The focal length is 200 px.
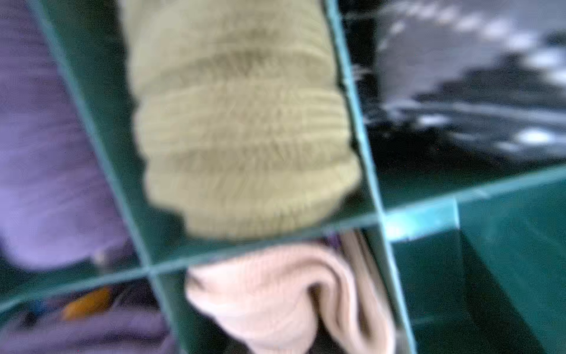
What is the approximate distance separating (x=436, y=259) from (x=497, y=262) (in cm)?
2.8

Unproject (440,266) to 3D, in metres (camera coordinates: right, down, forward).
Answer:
(0.092, 0.050, 0.114)

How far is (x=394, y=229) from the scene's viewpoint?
0.112 m

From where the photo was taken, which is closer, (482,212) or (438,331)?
(482,212)

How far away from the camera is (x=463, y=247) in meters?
0.108

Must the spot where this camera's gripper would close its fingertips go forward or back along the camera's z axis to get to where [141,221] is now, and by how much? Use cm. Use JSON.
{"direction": "back", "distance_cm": 4.7}

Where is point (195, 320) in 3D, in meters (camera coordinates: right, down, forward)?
(-0.025, 0.039, 0.057)

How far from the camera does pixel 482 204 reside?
0.088m

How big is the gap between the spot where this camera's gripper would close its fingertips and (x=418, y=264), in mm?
83

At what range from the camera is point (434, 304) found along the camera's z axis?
12.1cm

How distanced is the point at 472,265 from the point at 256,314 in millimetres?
120

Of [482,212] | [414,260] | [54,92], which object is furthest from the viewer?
[414,260]

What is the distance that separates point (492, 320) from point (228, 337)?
0.130 metres

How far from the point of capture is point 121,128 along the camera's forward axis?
4.7cm

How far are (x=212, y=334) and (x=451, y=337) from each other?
13.7 centimetres

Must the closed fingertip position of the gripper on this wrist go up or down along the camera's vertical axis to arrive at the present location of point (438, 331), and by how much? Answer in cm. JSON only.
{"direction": "down", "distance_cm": 3.8}

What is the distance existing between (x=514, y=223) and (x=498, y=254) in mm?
20

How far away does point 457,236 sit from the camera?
0.109 m

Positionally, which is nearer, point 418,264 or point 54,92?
point 54,92

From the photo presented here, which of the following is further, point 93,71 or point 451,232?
point 451,232

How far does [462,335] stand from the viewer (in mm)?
113

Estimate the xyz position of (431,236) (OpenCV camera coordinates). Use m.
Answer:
(0.083, 0.032, 0.110)

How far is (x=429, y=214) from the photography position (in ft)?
0.351

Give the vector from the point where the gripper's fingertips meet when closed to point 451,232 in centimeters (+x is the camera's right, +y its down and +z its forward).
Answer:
(9.4, -2.1, 1.4)

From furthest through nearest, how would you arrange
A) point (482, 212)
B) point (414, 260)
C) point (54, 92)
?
point (414, 260)
point (482, 212)
point (54, 92)

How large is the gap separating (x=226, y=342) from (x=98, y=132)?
69mm

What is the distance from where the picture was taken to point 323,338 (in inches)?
2.39
